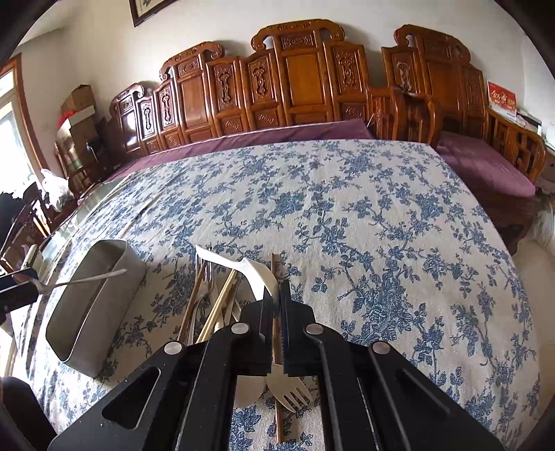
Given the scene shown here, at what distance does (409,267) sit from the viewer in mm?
209

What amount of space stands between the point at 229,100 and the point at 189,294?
1.220 meters

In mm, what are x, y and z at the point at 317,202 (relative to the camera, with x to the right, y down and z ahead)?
(64, -49, 325)

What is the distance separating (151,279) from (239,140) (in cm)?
92.1

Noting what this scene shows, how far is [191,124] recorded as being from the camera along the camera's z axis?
3.942ft

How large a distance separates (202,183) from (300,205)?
0.834ft

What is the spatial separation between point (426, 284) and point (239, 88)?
128.8 centimetres

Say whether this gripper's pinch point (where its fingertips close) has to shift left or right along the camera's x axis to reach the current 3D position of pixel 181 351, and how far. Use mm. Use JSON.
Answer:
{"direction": "left", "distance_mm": 36}

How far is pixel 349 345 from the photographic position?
73mm

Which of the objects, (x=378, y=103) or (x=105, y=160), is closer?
(x=378, y=103)

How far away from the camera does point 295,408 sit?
0.431 ft

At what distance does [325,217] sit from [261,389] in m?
0.232

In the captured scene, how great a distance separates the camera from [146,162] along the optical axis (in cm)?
120.6

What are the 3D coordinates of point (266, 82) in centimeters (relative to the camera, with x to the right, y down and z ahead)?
(-5.4, -85.0, 97.7)

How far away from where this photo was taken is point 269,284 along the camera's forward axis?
121mm

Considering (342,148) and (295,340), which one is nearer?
(295,340)

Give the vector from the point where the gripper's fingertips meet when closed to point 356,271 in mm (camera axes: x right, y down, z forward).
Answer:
(88, 5, 94)

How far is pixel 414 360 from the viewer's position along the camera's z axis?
0.137 m

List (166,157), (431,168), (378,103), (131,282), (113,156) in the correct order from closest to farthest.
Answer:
(131,282), (431,168), (378,103), (166,157), (113,156)

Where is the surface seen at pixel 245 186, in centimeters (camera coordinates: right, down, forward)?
(-6.0, -9.2, 40.5)

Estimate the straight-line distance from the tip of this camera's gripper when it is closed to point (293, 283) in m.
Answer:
0.101

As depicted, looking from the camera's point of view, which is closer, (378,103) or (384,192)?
(384,192)

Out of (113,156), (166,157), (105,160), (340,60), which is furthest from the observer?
(113,156)

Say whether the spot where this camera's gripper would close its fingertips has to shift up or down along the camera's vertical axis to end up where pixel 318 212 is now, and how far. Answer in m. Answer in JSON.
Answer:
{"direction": "up", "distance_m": 0.068}

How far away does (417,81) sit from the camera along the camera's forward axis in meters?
0.735

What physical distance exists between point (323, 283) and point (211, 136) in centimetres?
129.8

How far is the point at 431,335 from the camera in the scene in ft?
0.482
